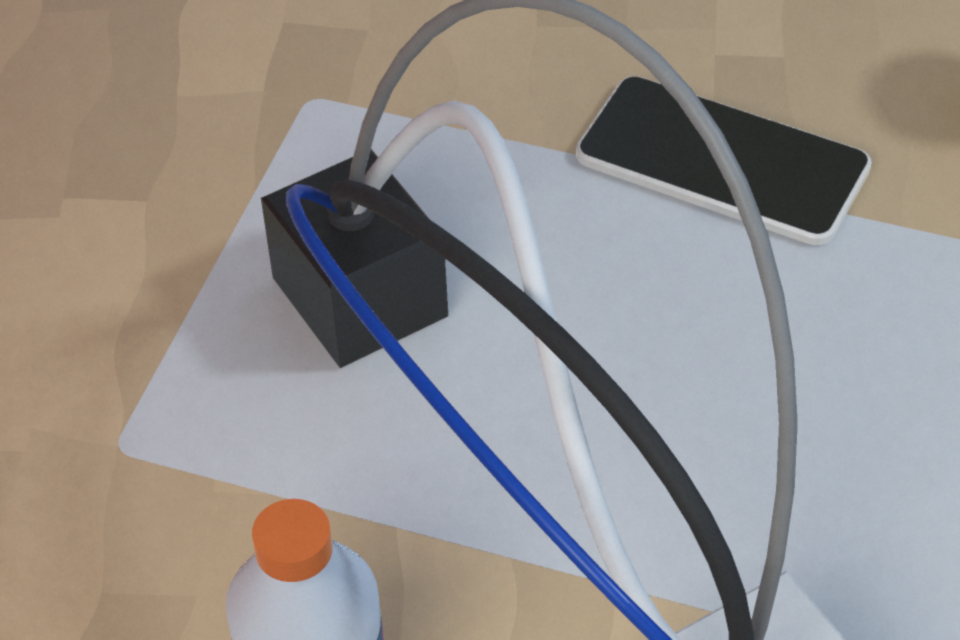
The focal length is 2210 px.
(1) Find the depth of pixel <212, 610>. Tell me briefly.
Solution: The image puts pixel <212, 610> at a depth of 101.2 cm.
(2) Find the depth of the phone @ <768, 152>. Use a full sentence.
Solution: The image puts the phone @ <768, 152> at a depth of 117.9 cm.
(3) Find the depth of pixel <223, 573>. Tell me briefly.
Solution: The image puts pixel <223, 573> at a depth of 102.5 cm.
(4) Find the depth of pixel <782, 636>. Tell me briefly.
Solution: The image puts pixel <782, 636> at a depth of 91.8 cm.
